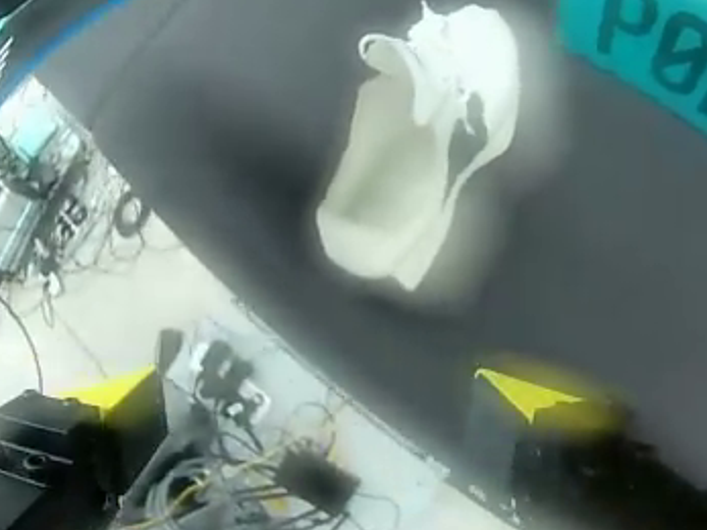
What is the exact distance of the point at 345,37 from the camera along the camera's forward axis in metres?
0.450

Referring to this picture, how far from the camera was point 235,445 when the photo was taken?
106.2cm

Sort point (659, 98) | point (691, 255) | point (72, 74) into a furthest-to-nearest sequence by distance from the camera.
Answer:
1. point (72, 74)
2. point (659, 98)
3. point (691, 255)

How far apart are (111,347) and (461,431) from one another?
147.1 cm

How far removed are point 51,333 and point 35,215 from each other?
549 millimetres

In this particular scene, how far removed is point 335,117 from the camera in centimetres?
43.2

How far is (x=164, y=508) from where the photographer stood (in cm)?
87.4

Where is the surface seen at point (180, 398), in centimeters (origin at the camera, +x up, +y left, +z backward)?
(-39.2, 48.6, -112.4)

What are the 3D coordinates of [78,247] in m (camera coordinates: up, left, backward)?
(0.049, 1.168, -1.570)

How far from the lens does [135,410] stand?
8.6 cm

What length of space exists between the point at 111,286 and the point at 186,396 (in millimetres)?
630

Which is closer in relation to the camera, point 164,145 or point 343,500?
point 164,145

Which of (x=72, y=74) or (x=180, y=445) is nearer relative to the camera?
(x=72, y=74)

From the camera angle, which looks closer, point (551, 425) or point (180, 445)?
point (551, 425)

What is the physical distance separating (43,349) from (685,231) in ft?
6.993

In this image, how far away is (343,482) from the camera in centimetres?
97.9

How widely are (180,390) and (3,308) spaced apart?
4.762ft

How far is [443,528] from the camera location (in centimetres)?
96.0

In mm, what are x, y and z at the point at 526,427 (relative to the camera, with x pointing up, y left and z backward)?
(-36, -38, -84)

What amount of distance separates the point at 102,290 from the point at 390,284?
1.491 m

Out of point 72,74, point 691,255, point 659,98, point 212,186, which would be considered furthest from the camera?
point 72,74

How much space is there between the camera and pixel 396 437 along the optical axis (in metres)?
0.989

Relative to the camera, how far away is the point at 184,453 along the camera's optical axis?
1.034m
